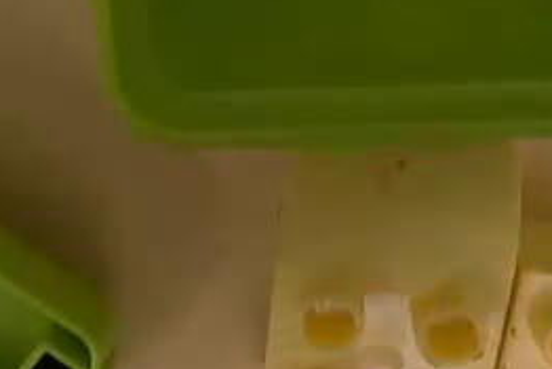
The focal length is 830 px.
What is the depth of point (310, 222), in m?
0.113
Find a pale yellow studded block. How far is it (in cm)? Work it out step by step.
Pixel: (399, 243)
Endpoints: (275, 286), (506, 308)
Apparent size = √((506 − 275)² + (308 − 286)²) = 232 px
True size ≈ 3.2 cm
Distance from the camera = focal length × true size / apparent size = 830 × 3.2 / 232 = 11.4 cm
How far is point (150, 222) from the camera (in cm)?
13.4
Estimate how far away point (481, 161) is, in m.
0.112
